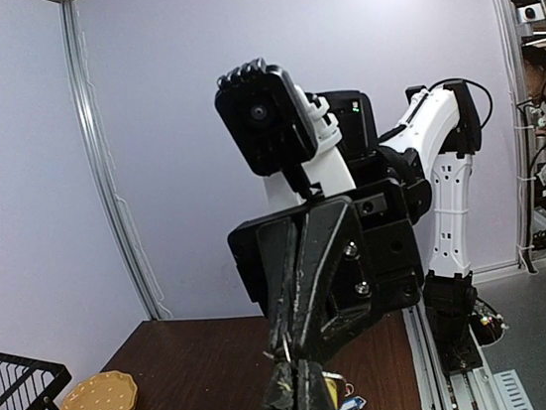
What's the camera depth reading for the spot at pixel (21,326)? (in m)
From the viewpoint of this photo, the spot at pixel (21,326) is 0.512 meters away.
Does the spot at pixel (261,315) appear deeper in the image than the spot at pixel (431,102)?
yep
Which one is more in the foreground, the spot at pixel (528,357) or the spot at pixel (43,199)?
Out of the spot at pixel (528,357) and the spot at pixel (43,199), closest to the camera is the spot at pixel (528,357).
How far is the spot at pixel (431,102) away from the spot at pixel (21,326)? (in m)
Taking depth into account, the spot at pixel (431,102) and the spot at pixel (21,326) are 0.815 meters apart.
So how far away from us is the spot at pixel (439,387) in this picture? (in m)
In this image, the depth of the spot at pixel (439,387) is roughly 0.432 meters.
